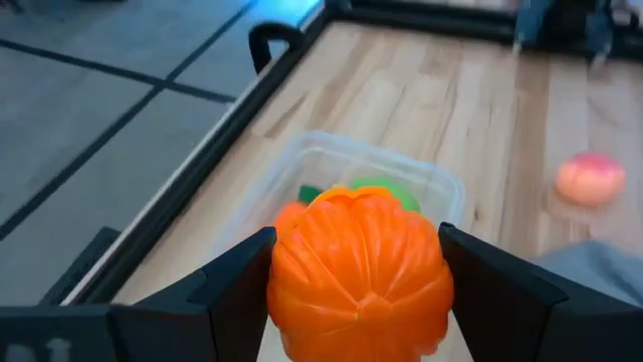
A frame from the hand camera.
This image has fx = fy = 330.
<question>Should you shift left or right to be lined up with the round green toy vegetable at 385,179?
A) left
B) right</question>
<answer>B) right</answer>
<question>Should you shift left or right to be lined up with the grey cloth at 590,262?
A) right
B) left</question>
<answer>A) right</answer>
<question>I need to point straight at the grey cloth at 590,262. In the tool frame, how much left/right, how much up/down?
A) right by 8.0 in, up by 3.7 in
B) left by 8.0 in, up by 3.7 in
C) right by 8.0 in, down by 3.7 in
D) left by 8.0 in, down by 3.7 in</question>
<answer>C) right by 8.0 in, down by 3.7 in</answer>
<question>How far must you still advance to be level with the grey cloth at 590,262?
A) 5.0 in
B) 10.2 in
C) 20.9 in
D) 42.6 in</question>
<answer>A) 5.0 in</answer>
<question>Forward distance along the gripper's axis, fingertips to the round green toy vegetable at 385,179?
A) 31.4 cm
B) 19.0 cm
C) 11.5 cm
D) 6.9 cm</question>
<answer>B) 19.0 cm</answer>
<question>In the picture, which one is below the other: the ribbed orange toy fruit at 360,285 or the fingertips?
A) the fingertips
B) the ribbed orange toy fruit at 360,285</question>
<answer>B) the ribbed orange toy fruit at 360,285</answer>
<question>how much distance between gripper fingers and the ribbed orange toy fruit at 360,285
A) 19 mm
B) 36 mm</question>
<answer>B) 36 mm</answer>
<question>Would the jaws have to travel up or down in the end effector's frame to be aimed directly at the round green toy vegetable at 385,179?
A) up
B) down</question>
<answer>B) down</answer>
